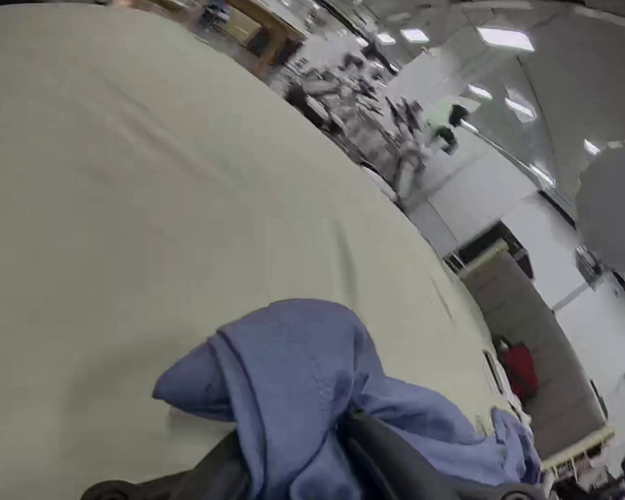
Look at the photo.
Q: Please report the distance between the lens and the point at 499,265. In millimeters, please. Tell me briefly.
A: The camera is separated from the point at 499,265 by 1282mm.
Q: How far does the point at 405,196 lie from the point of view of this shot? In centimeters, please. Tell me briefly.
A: The point at 405,196 appears at a camera distance of 275.4cm.
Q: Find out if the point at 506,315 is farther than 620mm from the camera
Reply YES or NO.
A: YES.
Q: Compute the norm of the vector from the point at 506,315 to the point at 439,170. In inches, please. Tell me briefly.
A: Between the point at 506,315 and the point at 439,170, the distance is 111.9in.
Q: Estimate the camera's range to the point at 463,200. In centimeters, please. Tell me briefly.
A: The range from the camera to the point at 463,200 is 297.7cm.
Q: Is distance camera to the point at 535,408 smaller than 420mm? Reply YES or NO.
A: NO.
